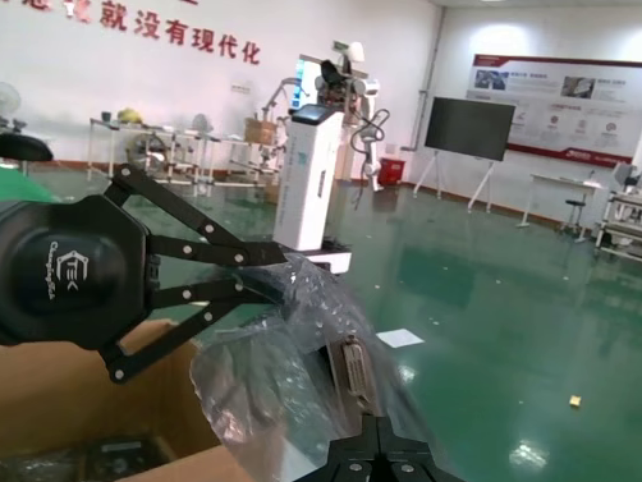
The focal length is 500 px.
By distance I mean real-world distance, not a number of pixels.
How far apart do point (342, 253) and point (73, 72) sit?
3645 millimetres

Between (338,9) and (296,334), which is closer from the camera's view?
(296,334)

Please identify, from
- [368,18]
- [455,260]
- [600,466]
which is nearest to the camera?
[600,466]

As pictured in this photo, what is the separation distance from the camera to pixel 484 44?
7032 mm

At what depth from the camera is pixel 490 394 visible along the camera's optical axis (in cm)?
234.4

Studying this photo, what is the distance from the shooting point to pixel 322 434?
0.19 meters

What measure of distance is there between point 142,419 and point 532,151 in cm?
694.9

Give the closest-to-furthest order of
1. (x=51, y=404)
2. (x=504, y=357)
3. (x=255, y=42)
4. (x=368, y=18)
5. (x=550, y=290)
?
(x=51, y=404) → (x=504, y=357) → (x=550, y=290) → (x=255, y=42) → (x=368, y=18)

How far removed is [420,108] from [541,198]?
2.42 meters

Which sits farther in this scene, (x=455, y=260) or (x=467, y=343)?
(x=455, y=260)

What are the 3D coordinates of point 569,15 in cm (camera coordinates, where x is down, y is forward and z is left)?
(-292.0, 630.5, -322.3)

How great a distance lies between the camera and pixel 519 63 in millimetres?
6688

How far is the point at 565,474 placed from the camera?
1.83m

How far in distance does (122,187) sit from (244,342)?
105mm

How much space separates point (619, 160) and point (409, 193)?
9.342ft

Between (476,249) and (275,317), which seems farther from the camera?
(476,249)

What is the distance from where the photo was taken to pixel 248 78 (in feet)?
20.52

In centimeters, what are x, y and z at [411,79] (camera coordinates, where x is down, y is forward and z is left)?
(-245.7, 760.1, -138.0)

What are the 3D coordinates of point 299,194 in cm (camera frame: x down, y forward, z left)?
(-29.1, 320.9, 13.1)

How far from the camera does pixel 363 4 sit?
268.51 inches

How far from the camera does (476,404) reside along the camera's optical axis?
88.10 inches

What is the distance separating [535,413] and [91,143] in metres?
5.03

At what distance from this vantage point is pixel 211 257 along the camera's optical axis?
26.4 cm
